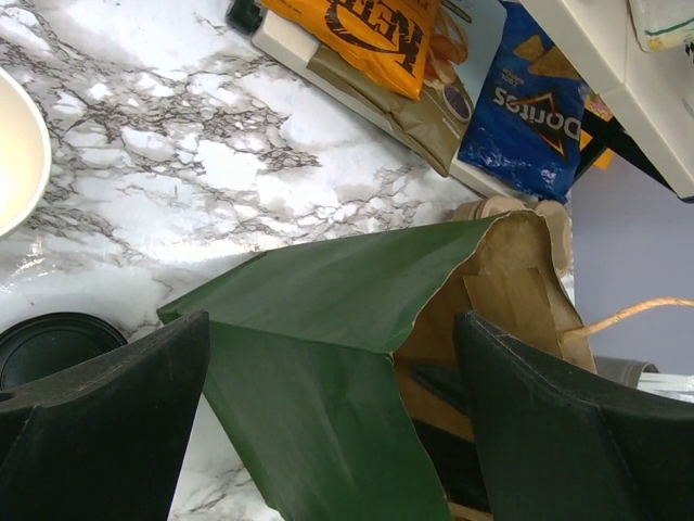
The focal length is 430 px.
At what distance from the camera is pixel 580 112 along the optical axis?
0.579m

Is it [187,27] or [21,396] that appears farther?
[187,27]

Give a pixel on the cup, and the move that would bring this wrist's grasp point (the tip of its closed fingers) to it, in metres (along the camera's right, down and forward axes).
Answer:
[16,152], offset (-0.134, -0.066, 0.028)

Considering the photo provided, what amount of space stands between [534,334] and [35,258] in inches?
12.73

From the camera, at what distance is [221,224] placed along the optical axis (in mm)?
374

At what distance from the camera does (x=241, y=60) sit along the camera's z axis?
391 mm

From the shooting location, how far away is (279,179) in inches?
16.16

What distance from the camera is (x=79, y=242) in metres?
0.308

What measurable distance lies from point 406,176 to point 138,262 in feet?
1.041

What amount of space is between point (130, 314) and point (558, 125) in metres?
0.561

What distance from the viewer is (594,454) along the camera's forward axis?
0.208 ft

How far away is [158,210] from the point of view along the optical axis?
0.342 meters

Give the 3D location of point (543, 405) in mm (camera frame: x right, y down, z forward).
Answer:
(37, 27, 80)

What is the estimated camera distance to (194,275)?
35.8 cm

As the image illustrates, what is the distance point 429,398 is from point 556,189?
466 mm

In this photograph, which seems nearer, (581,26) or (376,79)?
(581,26)

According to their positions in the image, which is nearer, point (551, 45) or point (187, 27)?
point (187, 27)

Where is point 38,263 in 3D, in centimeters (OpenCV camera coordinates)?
(-21.7, -0.2, 29.2)
